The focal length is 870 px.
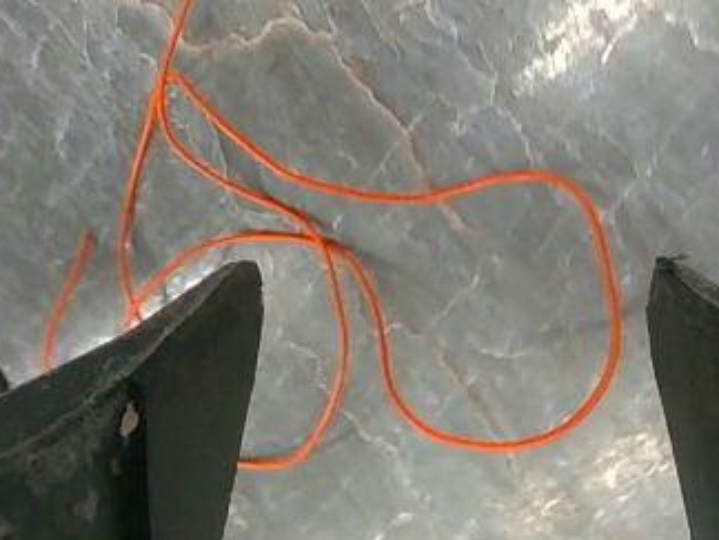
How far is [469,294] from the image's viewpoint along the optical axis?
231mm

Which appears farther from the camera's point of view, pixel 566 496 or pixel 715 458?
pixel 566 496

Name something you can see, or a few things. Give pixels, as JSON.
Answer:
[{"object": "loose orange cable", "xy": [358, 201]}]

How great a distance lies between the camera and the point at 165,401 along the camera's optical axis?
107 mm

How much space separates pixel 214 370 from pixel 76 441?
4.2 centimetres

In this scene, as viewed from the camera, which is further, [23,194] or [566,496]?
[23,194]

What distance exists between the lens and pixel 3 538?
0.072m

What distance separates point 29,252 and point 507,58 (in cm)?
18.2

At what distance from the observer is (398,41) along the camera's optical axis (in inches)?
8.88

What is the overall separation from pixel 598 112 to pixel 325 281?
0.304 feet

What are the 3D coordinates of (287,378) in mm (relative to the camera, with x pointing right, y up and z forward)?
(-21, -32, 266)

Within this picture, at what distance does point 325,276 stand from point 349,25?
7.1 cm

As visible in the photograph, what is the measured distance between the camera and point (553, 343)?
222mm

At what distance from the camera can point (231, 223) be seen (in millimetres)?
265

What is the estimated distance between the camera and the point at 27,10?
287mm

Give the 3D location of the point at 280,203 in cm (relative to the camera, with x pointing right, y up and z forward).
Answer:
(-2.2, 2.0, 25.5)

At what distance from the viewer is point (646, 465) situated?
217mm
